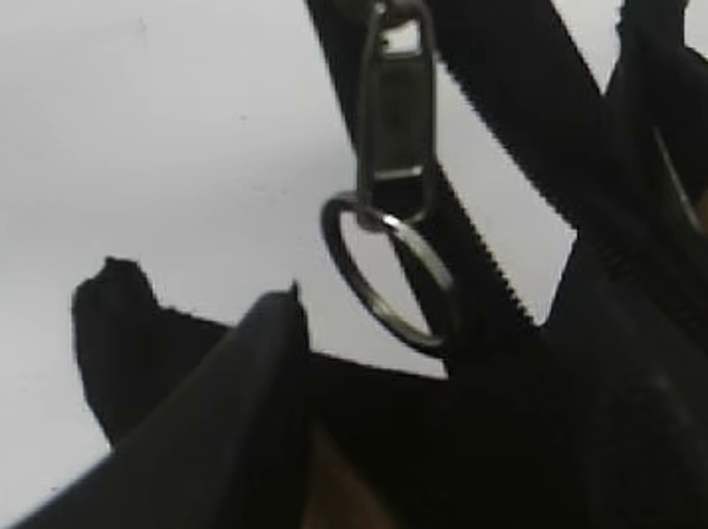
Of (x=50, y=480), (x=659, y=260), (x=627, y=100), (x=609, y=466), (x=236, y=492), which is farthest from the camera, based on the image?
(x=50, y=480)

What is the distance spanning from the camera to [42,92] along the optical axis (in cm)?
41.4

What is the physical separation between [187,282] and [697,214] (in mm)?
232

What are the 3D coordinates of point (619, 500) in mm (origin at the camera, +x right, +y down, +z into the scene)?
(28, 25, 104)

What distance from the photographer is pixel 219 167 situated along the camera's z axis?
1.233 ft

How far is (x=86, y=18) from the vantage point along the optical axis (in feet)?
1.408

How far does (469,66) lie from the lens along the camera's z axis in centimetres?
12.1

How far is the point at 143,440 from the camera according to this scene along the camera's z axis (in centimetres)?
8.9

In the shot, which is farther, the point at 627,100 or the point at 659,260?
the point at 627,100

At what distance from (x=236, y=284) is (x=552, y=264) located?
0.110 meters

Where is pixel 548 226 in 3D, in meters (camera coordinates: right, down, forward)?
(0.067, -0.013, 0.332)

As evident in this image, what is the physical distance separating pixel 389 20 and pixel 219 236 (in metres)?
0.253

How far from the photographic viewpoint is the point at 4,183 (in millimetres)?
394

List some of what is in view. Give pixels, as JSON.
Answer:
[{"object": "ring", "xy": [389, 272]}, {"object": "zipper", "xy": [397, 117]}]

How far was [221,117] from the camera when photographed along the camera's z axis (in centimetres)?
38.7

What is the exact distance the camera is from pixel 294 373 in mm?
109

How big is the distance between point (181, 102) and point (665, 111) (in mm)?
274

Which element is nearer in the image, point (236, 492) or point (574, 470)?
point (236, 492)
